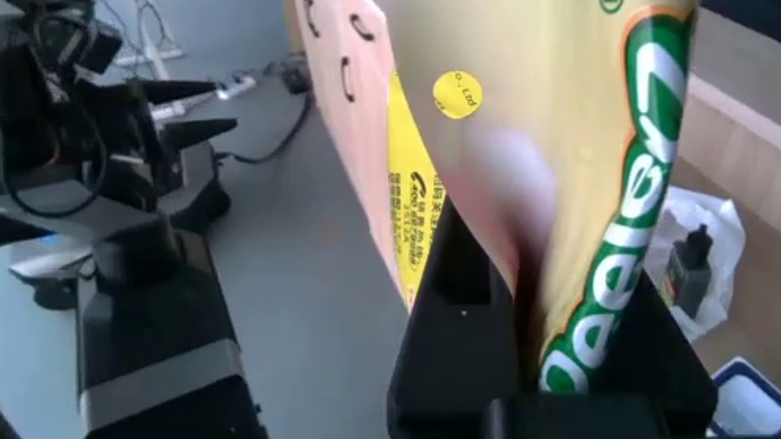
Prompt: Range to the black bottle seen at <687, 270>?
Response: Close to 62.7 centimeters.

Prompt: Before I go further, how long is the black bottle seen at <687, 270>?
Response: Looks like 10.9 centimeters.

